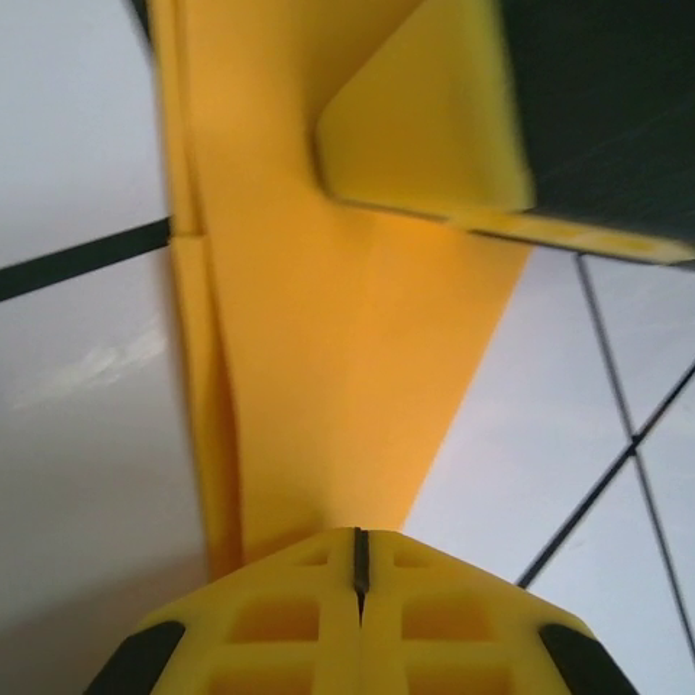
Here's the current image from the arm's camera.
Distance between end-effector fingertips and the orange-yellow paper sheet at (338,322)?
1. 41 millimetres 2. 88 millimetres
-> 1. 41 millimetres
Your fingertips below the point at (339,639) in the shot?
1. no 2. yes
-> 1. no
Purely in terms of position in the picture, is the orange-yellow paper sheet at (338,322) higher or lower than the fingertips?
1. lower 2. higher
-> 2. higher
